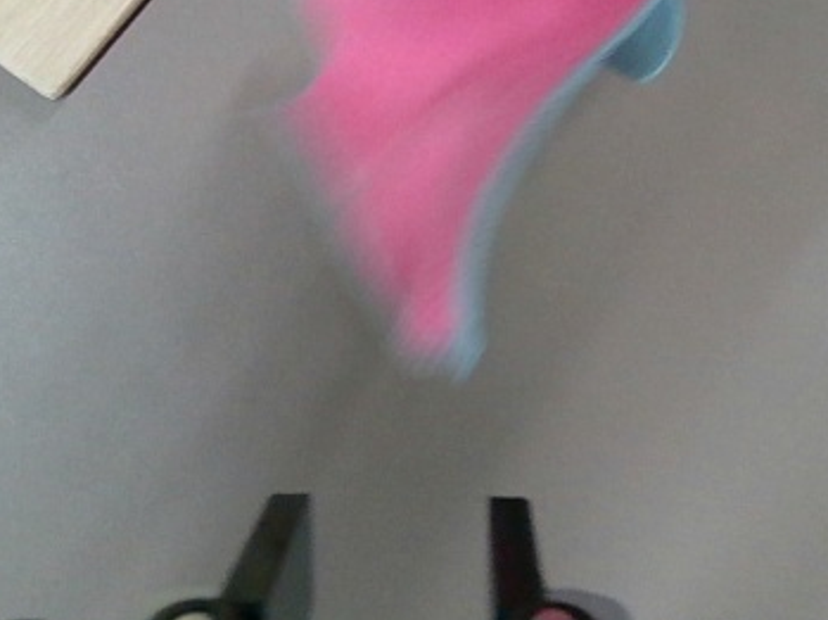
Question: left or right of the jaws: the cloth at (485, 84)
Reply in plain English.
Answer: It's right for the cloth at (485, 84).

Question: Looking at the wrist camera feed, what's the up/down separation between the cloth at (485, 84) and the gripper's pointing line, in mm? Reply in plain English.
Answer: Offset is 86 mm up.

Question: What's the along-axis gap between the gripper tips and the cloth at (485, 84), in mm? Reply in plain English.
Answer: Close to 87 mm.

